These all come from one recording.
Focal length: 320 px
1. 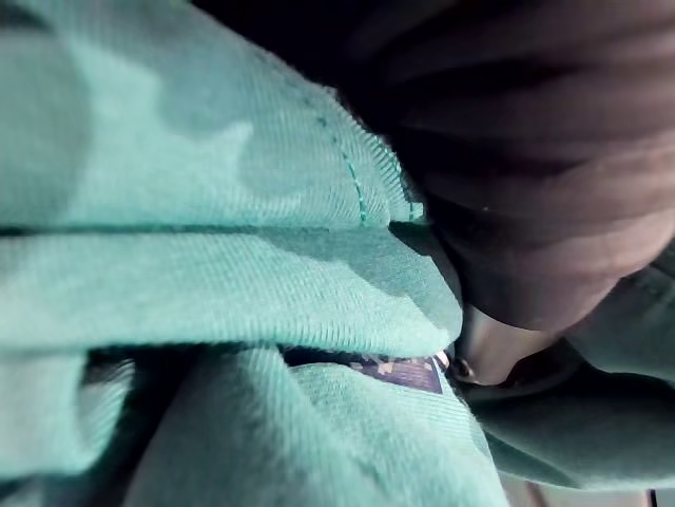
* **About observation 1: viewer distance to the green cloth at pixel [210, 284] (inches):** 2
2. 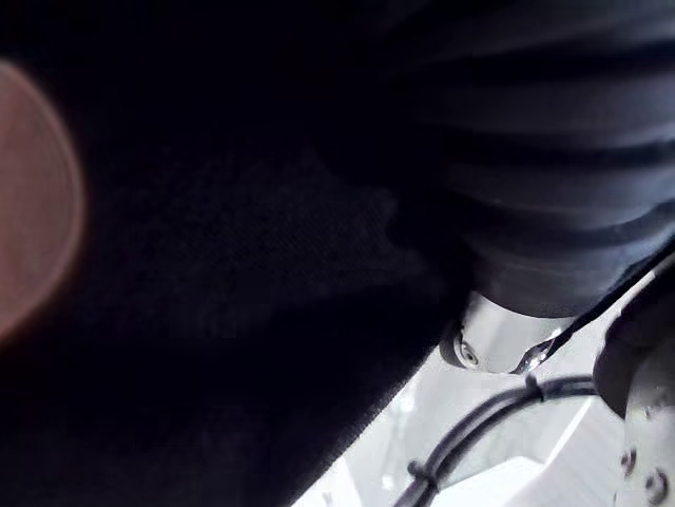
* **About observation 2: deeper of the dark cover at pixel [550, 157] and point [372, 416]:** point [372, 416]
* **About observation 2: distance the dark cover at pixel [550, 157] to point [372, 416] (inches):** 3
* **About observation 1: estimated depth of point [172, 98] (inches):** 2
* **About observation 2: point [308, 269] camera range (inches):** 3
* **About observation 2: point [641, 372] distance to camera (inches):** 4
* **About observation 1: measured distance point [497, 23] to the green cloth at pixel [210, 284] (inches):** 2
